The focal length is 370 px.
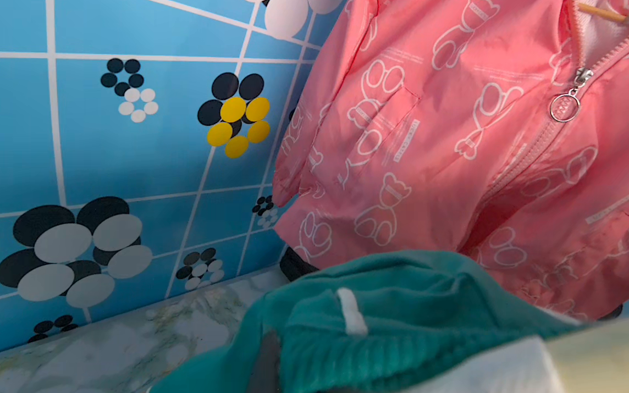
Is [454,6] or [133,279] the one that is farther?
[133,279]

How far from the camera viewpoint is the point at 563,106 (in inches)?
12.21

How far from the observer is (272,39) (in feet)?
1.361

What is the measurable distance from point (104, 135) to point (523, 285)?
440 millimetres

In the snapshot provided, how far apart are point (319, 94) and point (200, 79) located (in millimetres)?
137

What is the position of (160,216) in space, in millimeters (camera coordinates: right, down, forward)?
(-207, 24, 483)

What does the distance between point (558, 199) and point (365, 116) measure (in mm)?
169

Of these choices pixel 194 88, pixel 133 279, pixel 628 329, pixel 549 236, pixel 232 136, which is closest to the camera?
pixel 628 329

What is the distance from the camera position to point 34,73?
294 mm

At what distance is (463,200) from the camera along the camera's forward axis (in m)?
0.351

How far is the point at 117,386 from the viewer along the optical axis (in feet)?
1.483

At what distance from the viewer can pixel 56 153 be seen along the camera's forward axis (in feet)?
1.158

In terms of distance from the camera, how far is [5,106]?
11.70 inches

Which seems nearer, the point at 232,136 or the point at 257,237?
the point at 232,136

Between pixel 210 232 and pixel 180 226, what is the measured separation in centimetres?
5.7

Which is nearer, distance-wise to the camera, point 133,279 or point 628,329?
point 628,329

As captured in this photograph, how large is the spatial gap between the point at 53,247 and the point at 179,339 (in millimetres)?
205

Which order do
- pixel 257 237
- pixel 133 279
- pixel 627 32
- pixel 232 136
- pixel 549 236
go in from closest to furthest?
pixel 627 32 < pixel 549 236 < pixel 232 136 < pixel 133 279 < pixel 257 237

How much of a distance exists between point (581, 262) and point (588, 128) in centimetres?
11.1

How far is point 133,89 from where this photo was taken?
356mm

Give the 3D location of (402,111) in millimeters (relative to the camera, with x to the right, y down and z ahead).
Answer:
(79, -74, 342)

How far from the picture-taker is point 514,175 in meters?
0.346

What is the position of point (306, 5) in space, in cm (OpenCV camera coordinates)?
(-1.0, -21.1, 41.0)
